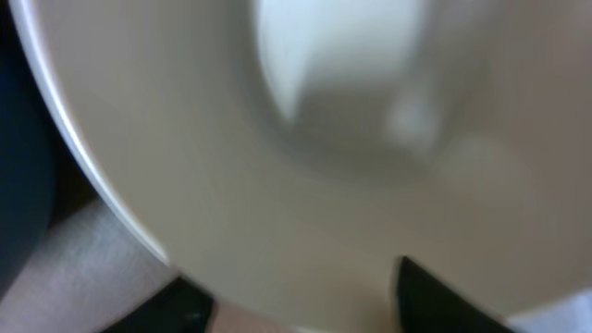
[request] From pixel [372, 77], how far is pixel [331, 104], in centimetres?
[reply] ~1.9 cm
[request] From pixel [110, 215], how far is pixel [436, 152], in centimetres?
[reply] ~15.2 cm
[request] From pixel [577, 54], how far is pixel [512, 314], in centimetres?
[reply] ~11.2 cm
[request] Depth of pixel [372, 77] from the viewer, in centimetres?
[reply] ~12.0 cm
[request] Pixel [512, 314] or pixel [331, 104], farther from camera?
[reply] pixel [331, 104]
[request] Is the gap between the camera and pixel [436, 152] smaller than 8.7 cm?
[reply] no
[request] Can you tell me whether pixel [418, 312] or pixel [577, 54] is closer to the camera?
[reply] pixel [418, 312]
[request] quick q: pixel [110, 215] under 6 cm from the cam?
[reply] no
